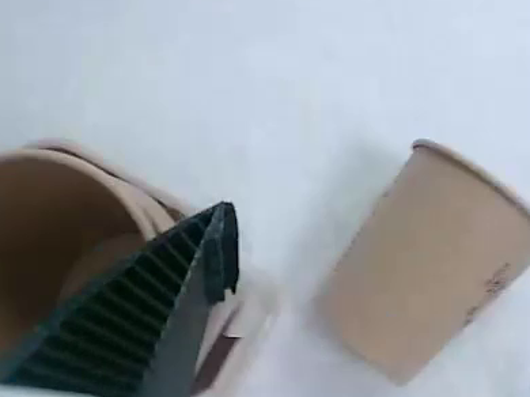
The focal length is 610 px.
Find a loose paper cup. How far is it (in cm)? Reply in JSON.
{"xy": [439, 259], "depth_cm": 23.9}
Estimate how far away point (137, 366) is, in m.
0.088
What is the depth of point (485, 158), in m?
0.311
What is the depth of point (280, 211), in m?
0.315
